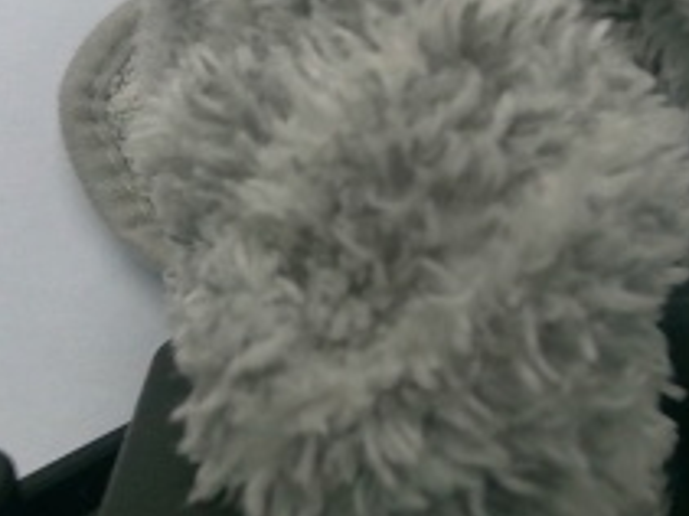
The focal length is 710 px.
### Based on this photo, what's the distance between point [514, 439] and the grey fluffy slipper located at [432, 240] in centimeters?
1.9 centimeters

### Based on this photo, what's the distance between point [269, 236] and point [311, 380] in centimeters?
1.4 centimeters

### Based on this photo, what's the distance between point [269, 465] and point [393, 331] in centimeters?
1.6 centimeters

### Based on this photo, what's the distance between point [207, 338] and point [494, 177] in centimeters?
3.0 centimeters

